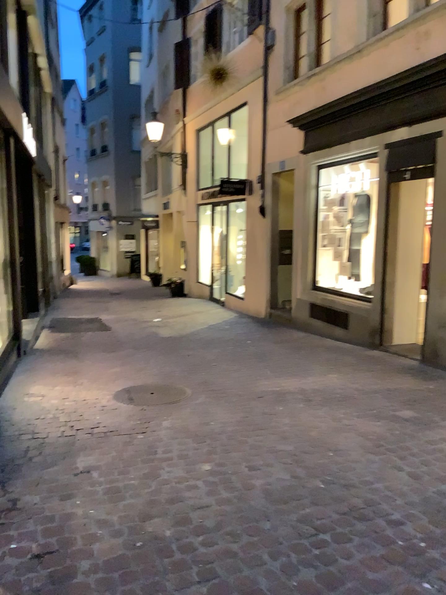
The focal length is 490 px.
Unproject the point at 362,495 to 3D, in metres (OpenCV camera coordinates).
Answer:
(0.75, 1.09, 2.64)

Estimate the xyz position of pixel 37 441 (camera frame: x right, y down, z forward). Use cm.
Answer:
(-124, 101, 331)

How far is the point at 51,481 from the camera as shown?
276 centimetres

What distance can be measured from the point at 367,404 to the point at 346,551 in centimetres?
210

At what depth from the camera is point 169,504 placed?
254cm

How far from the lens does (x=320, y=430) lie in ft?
11.8

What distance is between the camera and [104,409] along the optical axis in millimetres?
4031

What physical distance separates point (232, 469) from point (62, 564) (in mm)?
1148

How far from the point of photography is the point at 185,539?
7.38 feet

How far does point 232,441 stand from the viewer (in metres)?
3.38

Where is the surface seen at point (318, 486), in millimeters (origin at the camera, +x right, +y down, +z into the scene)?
(533, 1080, 2738)

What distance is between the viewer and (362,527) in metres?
2.34

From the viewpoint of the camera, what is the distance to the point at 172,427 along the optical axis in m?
3.65

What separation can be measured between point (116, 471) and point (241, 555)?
1.04 metres

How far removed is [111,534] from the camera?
227cm
